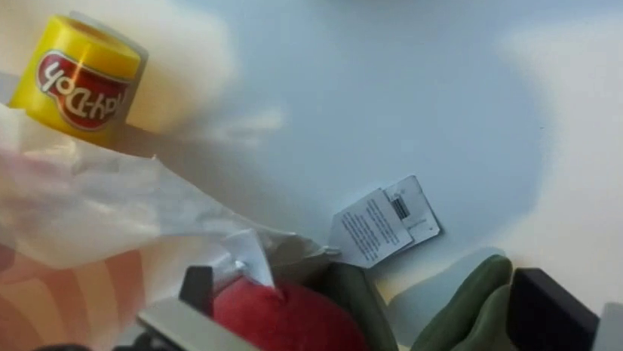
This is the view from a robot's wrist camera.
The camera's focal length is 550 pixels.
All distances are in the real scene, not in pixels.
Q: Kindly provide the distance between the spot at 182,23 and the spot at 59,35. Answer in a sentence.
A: It's about 53 mm.
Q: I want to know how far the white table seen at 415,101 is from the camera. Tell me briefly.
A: Depth: 250 mm.
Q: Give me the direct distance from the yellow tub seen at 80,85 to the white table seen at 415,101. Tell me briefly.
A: 140 mm or so.
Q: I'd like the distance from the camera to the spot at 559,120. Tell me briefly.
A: Roughly 252 mm.
